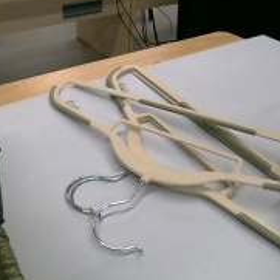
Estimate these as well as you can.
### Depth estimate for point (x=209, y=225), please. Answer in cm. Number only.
31.0

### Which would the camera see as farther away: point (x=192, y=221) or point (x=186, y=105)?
point (x=186, y=105)

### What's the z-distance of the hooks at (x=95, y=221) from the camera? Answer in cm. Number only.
30.1

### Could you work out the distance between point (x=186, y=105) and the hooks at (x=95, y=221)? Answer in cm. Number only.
21.6

